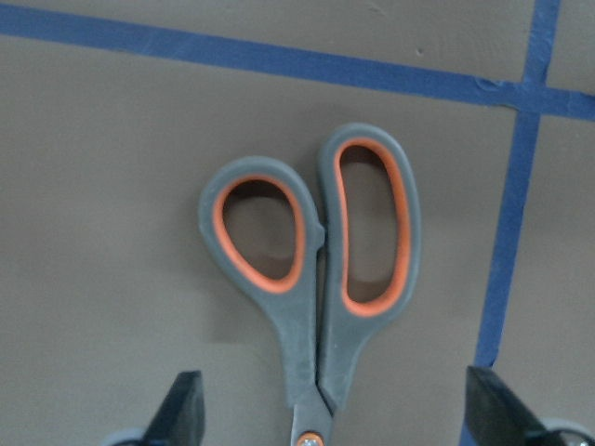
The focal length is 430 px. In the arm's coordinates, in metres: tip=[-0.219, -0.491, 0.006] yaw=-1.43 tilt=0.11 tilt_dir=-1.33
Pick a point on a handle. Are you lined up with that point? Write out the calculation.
Handle: pixel (351, 321)
Going straight down, the gripper lands at: (328, 371)
Gap right in the image ≈ 0.009 m
Gap up in the image ≈ 0.021 m
Image right, in the arm's axes = (cos(yaw), sin(yaw)) = (cos(-1.43), sin(-1.43)) = (0.140, -0.990)
Image up, in the arm's axes = (-sin(yaw), cos(yaw)) = (0.990, 0.140)
Move = gap right * image right + gap up * image up = 0.009 * (0.140, -0.990) + 0.021 * (0.990, 0.140) = (0.022, -0.006) m
New position = tip + move = (-0.219, -0.491) + (0.022, -0.006) = (-0.197, -0.497) m
Length of the move = sqrt(0.022^2 + (-0.006)^2) = 0.023 m
Lined up (within 0.02 m)? 0.023 >= 0.02, so no
